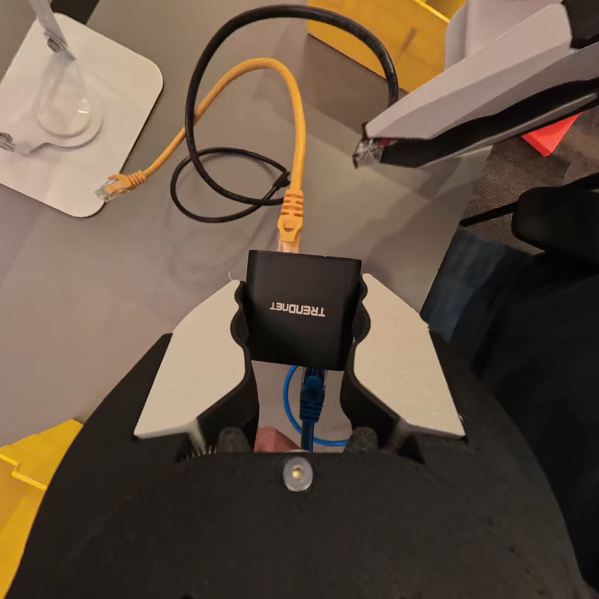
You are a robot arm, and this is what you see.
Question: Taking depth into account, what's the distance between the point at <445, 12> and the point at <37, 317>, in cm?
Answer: 71.0 centimetres

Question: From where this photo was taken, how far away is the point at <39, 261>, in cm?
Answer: 31.9 centimetres

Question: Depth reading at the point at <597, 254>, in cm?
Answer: 31.3 centimetres

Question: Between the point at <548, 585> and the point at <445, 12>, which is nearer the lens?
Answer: The point at <548, 585>

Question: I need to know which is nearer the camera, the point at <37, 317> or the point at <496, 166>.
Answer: The point at <37, 317>

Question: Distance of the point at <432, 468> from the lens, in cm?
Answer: 5.3 centimetres

